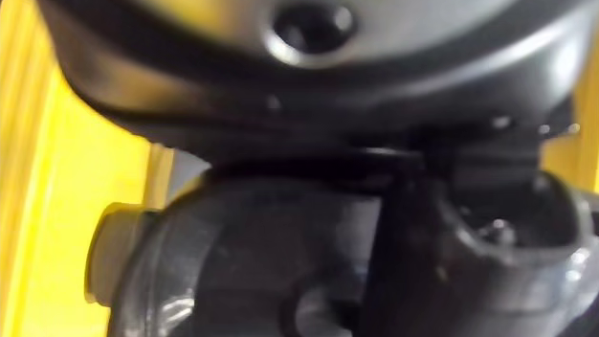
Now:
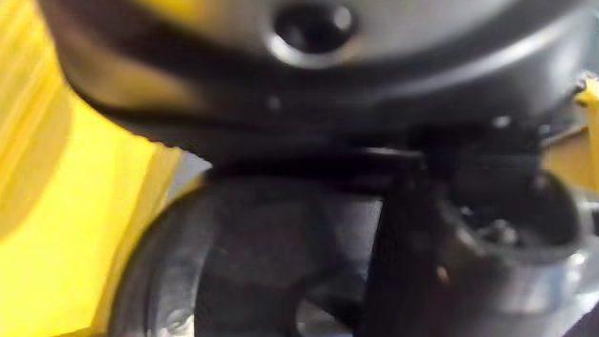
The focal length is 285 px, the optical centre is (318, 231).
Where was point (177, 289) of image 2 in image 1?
moved
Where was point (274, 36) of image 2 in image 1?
moved
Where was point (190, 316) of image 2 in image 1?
moved
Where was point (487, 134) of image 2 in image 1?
on the gripper
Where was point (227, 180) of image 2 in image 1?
on the gripper
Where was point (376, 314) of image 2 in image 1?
on the gripper
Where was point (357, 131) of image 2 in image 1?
on the gripper
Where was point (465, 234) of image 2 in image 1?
on the gripper
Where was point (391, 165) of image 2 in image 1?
on the gripper
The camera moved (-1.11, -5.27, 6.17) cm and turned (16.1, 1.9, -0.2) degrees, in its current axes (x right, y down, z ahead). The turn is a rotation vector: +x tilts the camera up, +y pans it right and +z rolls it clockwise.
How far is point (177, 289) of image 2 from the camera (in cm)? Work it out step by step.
Match in image 1: it moved, so can't triangulate
Depth ≈ 7.3 cm
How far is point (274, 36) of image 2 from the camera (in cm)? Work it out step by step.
Match in image 1: it moved, so can't triangulate
Depth ≈ 4.9 cm
